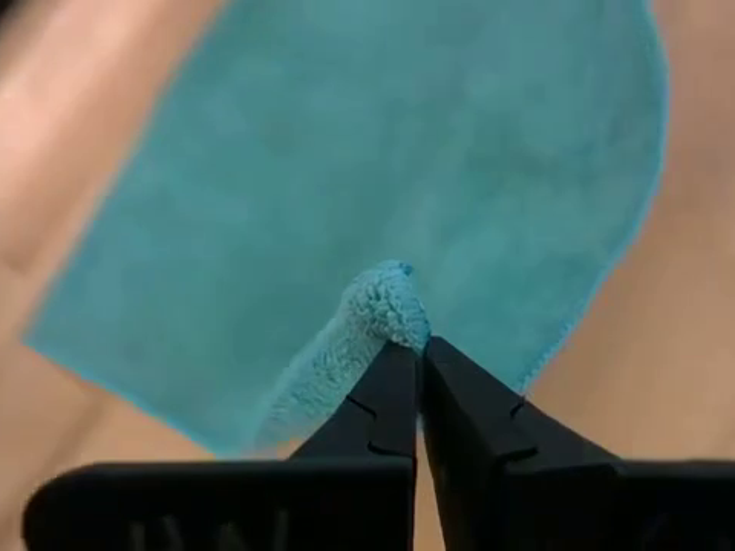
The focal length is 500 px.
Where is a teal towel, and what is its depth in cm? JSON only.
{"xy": [426, 132], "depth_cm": 25.1}
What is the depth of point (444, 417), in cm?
7.9
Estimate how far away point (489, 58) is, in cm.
25.3
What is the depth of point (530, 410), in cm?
7.1
